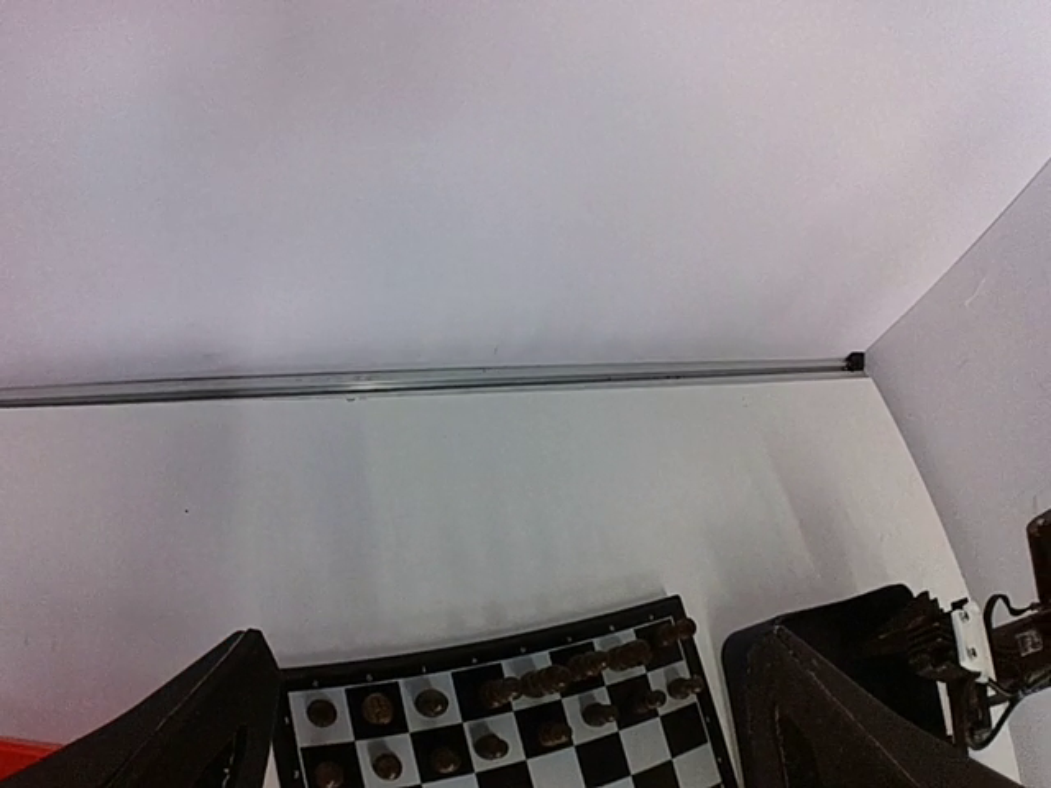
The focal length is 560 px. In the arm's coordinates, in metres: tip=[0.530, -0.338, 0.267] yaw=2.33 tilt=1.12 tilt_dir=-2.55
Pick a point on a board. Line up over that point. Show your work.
Board: pixel (669, 746)
Spot straight below the gripper: (382, 717)
Gap right in the picture: about 0.187 m
Gap up in the picture: about -0.018 m
Picture right, in the arm's axes = (cos(yaw), sin(yaw)) = (cos(2.33), sin(2.33)) = (-0.688, 0.725)
Picture up, in the arm's axes = (-sin(yaw), cos(yaw)) = (-0.725, -0.688)
Move = gap right * picture right + gap up * picture up = 0.187 * (-0.688, 0.725) + (-0.018) * (-0.725, -0.688) = (-0.116, 0.148) m
Target = tip + move = (0.530, -0.338) + (-0.116, 0.148) = (0.414, -0.190) m
Distance to move = sqrt((-0.116)^2 + 0.148^2) = 0.188 m
Lined up before moving (within 0.02 m)? 0.188 >= 0.02, so no
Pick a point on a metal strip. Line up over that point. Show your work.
Metal strip: pixel (486, 378)
Spot straight below the gripper: (382, 717)
Gap right in the picture: about 0.066 m
Gap up in the picture: about 0.273 m
Picture right, in the arm's axes = (cos(yaw), sin(yaw)) = (cos(2.33), sin(2.33)) = (-0.688, 0.725)
Picture up, in the arm's axes = (-sin(yaw), cos(yaw)) = (-0.725, -0.688)
Move = gap right * picture right + gap up * picture up = 0.066 * (-0.688, 0.725) + 0.273 * (-0.725, -0.688) = (-0.243, -0.140) m
Target = tip + move = (0.530, -0.338) + (-0.243, -0.140) = (0.287, -0.478) m
Distance to move = sqrt((-0.243)^2 + (-0.140)^2) = 0.280 m
Lined up before moving (within 0.02 m)? 0.280 >= 0.02, so no
